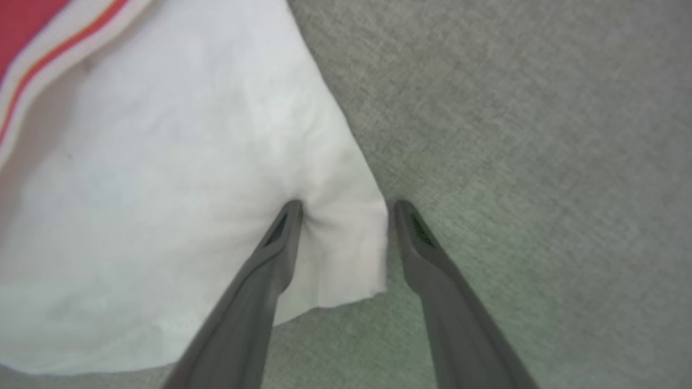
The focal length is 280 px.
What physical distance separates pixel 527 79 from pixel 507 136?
0.060 ft

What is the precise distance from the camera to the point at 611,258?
0.326 feet

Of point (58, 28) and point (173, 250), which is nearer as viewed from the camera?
point (58, 28)

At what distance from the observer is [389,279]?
0.10m

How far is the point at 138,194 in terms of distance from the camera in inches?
3.61

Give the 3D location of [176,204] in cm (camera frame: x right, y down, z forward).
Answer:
(-5.8, 0.3, 9.2)

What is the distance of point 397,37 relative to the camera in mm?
79

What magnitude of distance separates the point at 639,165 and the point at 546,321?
0.217ft

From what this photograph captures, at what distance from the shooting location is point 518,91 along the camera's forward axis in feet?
0.28

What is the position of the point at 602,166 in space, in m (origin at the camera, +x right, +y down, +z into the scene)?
(0.088, -0.010, 0.092)

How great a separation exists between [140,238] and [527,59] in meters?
0.14

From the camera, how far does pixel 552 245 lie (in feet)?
0.32

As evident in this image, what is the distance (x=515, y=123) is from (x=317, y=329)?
9.7 centimetres

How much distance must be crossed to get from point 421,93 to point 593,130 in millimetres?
61

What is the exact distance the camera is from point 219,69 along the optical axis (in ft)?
0.26

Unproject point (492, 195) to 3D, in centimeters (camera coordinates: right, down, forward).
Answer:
(4.8, 0.0, 9.0)

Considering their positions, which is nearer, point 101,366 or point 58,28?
point 58,28

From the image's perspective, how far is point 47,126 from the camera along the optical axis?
8.0cm

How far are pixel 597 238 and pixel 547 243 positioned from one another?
0.02 metres

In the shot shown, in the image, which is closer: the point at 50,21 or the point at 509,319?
the point at 50,21

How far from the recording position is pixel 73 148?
8.4 centimetres
